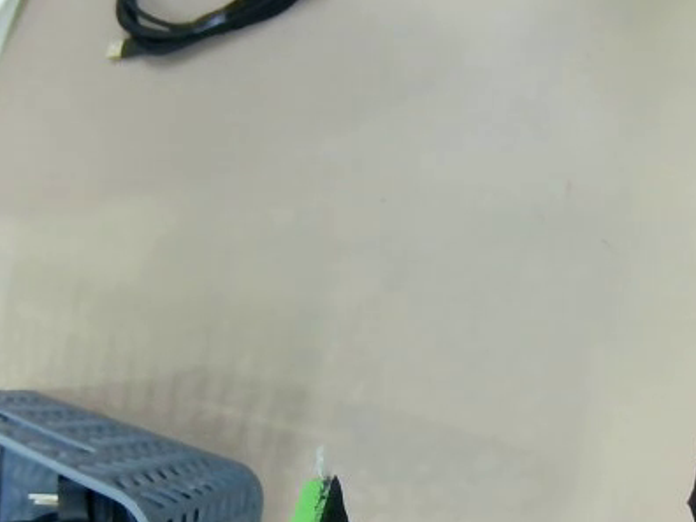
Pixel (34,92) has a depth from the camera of 43.5 centimetres.
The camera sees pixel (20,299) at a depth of 41.1 centimetres.
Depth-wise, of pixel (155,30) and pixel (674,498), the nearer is pixel (674,498).
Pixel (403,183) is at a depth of 34.5 centimetres.
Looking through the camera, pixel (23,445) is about 24.6 centimetres away.
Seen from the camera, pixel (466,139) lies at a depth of 33.9 centimetres.
